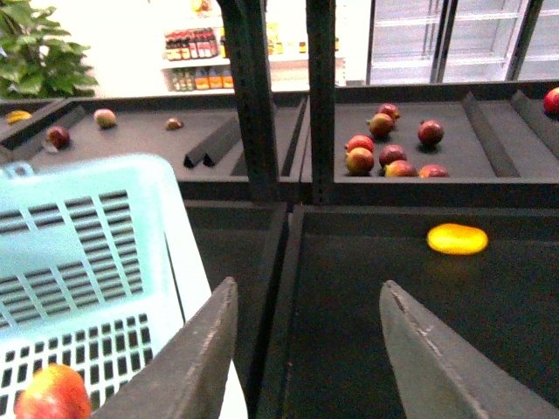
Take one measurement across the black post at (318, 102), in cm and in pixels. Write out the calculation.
Physical size ≈ 4.8 cm
Edges: (310, 102), (334, 102)
Size in the image = 334 - 310 = 24 px
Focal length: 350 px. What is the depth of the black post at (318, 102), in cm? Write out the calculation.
Distance = focal length * physical size / size in the image = 350 * 4.8 / 24 = 70.0 cm
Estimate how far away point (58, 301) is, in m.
0.378
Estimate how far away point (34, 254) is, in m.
0.338
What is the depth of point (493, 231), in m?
0.768
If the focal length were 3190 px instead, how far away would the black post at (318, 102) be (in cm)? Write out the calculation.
Distance = focal length * physical size / size in the image = 3190 * 4.8 / 24 = 638.0 cm
